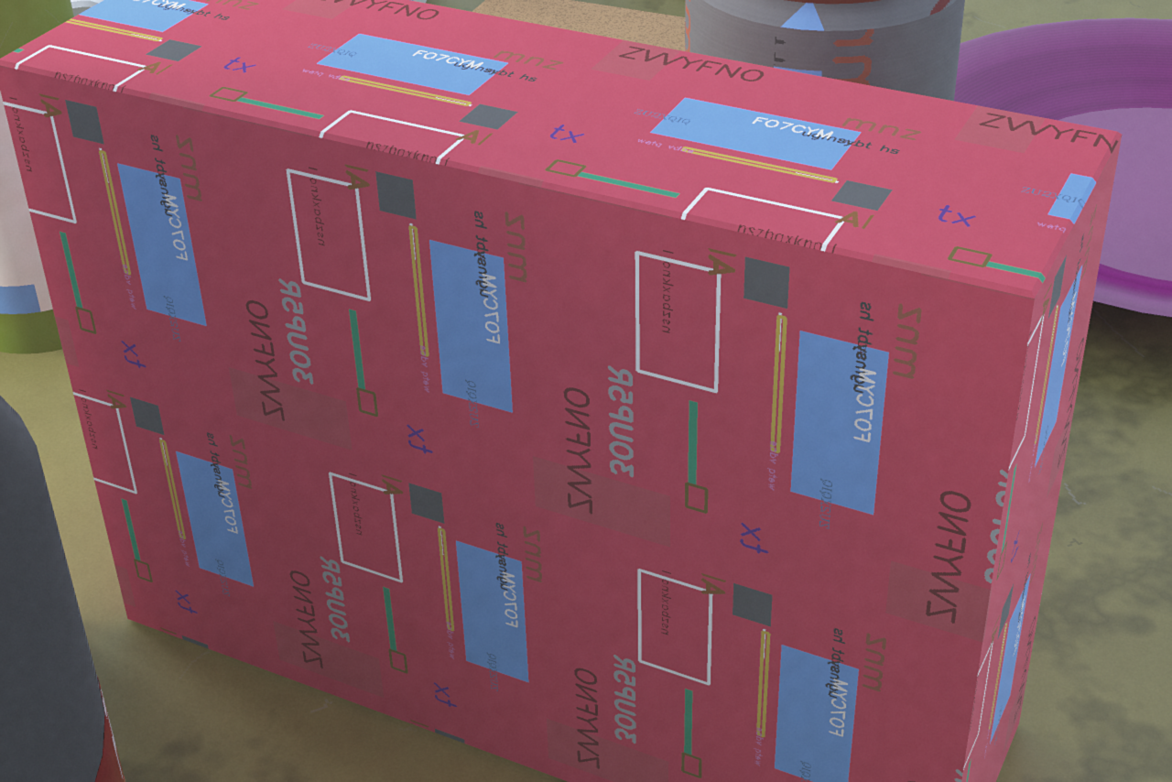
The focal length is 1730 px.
Camera distance of the surface at (275, 665)?
[A] 421 millimeters [B] 870 millimeters
A
Tell me if the surface at (790, 438) is farther away than the surface at (116, 701).
[A] Yes [B] No
B
Range to the surface at (1016, 653)?
[A] 365 millimeters [B] 719 millimeters
A
I want to know how far the surface at (781, 304) is from the camera.
[A] 462 millimeters [B] 294 millimeters [C] 1143 millimeters [D] 727 millimeters
B
Compute the depth of the surface at (330, 297) in camera coordinates.
[A] 343 millimeters [B] 1551 millimeters [C] 567 millimeters [D] 938 millimeters
A
From this vantage point, how far off is the surface at (500, 250)?
[A] 95 millimeters [B] 316 millimeters [C] 141 millimeters [D] 211 millimeters
B
Straight-line distance, the surface at (116, 701) to the surface at (781, 304)?
[A] 383 millimeters [B] 212 millimeters [C] 117 millimeters [D] 693 millimeters
B
